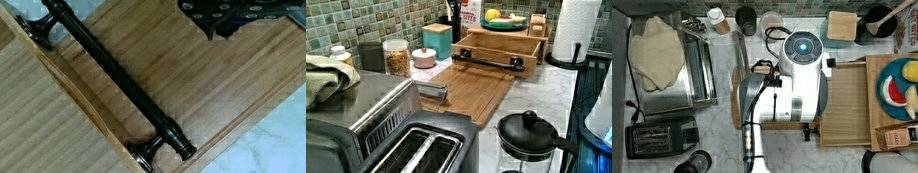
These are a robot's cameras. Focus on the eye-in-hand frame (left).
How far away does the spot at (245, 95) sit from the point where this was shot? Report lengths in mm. about 416 mm
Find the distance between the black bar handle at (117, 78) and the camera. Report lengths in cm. about 37.9 cm
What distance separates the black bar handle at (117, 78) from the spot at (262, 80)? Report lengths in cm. about 21.0 cm
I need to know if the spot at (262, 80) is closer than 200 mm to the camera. no
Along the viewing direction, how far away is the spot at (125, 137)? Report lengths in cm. about 38.7 cm
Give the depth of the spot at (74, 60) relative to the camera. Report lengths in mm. about 456 mm
